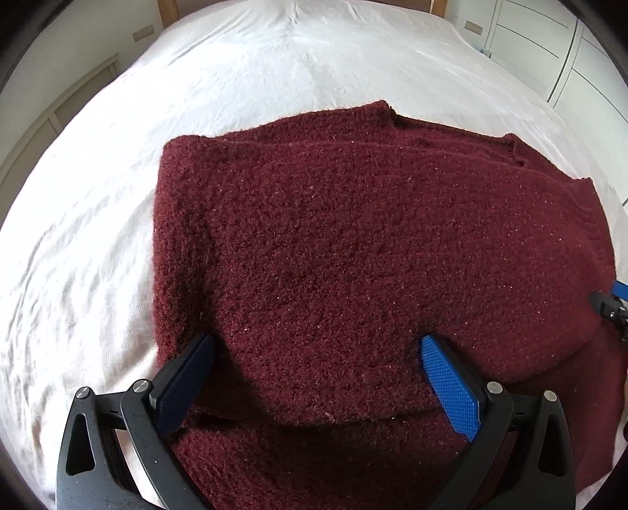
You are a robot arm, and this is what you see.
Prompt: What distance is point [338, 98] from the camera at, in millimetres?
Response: 224 millimeters.

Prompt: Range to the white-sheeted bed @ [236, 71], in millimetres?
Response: 269 millimeters.

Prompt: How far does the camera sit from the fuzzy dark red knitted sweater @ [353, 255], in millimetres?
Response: 118 millimeters.

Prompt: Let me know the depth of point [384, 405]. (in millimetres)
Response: 94 millimeters.

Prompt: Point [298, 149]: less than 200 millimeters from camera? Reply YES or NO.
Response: YES.

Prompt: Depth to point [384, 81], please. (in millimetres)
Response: 258 millimeters.

